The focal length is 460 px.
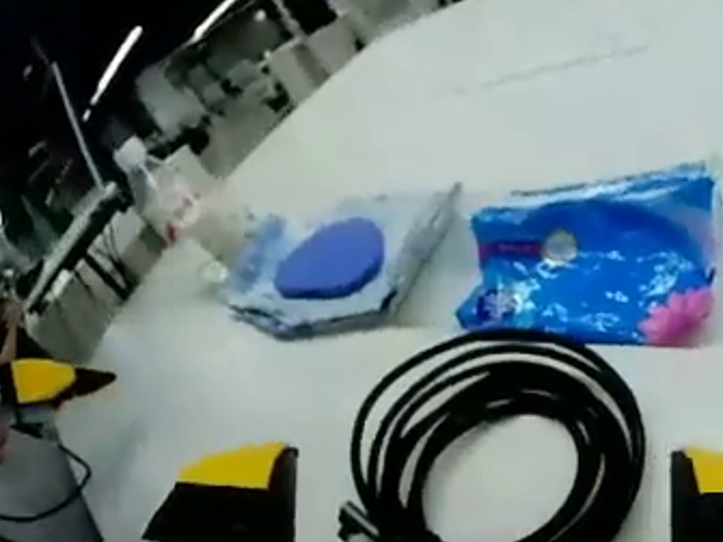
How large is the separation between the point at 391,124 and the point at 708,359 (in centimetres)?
46.4

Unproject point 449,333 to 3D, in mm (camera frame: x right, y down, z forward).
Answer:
(47, 34, 240)

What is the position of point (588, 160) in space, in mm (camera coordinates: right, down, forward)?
(149, -73, 270)

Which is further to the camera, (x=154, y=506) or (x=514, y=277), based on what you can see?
(x=154, y=506)

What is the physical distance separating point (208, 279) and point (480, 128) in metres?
0.348

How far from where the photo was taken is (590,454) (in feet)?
0.464

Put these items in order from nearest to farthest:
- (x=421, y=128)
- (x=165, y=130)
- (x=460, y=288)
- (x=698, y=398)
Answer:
(x=698, y=398) → (x=460, y=288) → (x=421, y=128) → (x=165, y=130)

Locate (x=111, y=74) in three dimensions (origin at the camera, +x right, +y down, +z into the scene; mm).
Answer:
(-2992, -2077, 4301)

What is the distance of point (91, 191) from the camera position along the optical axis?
69.7cm

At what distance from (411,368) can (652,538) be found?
0.141 metres

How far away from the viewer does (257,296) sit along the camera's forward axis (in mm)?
380

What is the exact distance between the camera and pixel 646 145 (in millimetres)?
243

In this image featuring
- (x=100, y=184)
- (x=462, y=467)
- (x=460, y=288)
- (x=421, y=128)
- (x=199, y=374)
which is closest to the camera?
(x=462, y=467)

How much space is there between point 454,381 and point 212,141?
5225mm

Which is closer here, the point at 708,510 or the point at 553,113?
the point at 708,510

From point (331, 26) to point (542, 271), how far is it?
378.0cm

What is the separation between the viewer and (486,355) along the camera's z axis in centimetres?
20.4

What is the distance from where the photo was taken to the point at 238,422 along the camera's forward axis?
11.74 inches

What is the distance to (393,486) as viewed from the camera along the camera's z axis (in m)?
0.179

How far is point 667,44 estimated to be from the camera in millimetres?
313

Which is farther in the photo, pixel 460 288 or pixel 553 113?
pixel 553 113

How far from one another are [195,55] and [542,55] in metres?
5.091

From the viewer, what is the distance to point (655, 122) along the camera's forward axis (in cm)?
25.3
